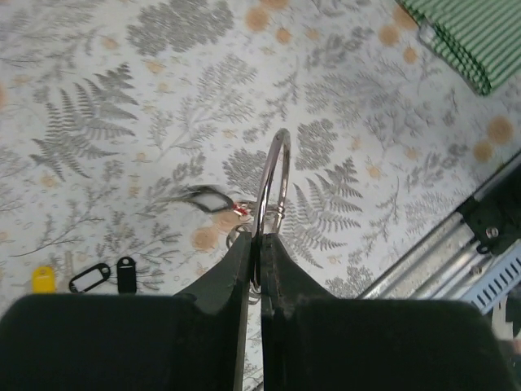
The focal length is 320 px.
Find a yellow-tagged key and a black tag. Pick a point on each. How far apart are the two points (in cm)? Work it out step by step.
Yellow-tagged key: pixel (42, 278), depth ≈ 35.1 cm
Black tag: pixel (126, 273), depth ≈ 36.3 cm
Difference in the image plane ≈ 9.0 cm
Depth difference = 36.3 - 35.1 = 1.2 cm
Total distance = √(difference in the image plane² + depth difference²) = √(9.0² + 1.2²) = 9.1 cm
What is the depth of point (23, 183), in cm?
35.6
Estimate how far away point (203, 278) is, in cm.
9.0
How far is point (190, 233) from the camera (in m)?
0.376
